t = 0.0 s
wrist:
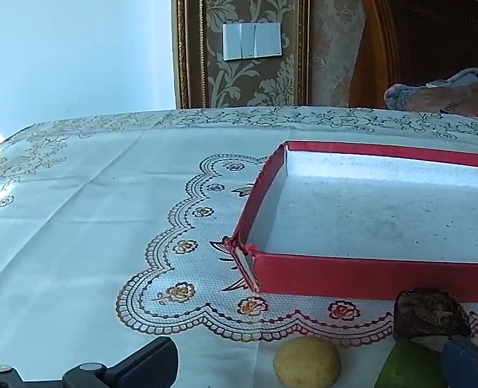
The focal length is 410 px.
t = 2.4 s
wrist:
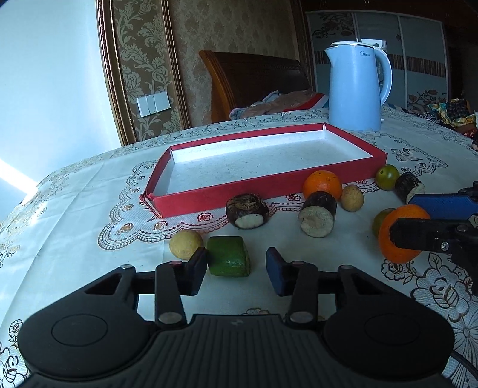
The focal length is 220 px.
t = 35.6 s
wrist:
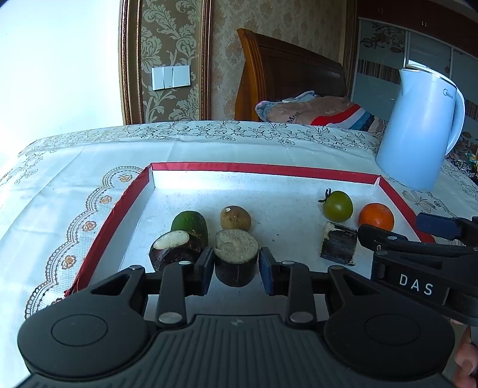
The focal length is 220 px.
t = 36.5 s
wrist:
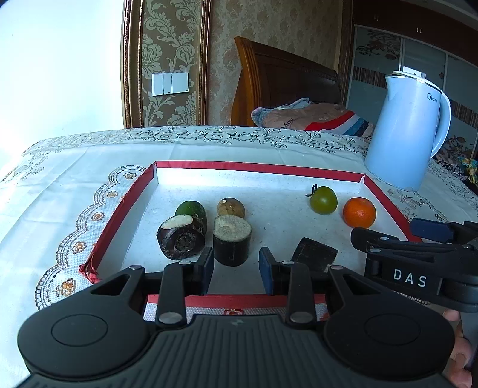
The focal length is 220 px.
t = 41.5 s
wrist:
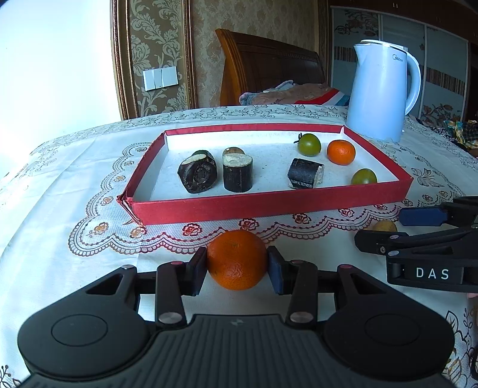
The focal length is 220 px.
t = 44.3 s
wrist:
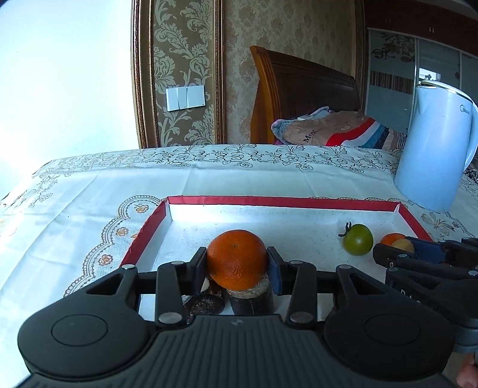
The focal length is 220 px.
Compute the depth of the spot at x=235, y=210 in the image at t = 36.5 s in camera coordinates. Depth: 0.232 m.
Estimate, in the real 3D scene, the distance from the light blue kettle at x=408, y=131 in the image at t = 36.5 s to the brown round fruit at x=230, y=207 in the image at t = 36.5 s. Estimated: 0.373 m.
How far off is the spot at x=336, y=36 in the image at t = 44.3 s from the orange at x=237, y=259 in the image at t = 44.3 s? They're about 2.380 m apart.
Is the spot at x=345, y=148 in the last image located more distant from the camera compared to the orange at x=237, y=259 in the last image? Yes.
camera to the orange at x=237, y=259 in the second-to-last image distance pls Maybe 0.130 m.
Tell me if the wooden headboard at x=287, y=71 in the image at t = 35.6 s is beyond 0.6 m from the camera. Yes.
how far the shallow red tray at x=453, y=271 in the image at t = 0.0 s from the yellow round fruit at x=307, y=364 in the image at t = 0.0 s My estimate is 0.101 m.
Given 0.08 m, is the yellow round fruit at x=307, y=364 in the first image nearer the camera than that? No.
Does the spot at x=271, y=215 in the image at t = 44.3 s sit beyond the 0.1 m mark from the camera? Yes.
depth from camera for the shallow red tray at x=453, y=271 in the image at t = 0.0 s I'd say 0.202 m.
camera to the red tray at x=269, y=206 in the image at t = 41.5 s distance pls The camera is 0.203 m from the red tray at x=269, y=206 in the image at t = 41.5 s.
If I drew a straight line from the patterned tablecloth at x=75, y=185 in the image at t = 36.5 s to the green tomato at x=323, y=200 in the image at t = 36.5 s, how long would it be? Around 0.359 m, point to point.
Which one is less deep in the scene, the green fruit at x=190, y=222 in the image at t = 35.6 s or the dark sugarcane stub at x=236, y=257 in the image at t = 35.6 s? the dark sugarcane stub
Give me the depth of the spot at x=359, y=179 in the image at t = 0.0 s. Close to 0.379 m.
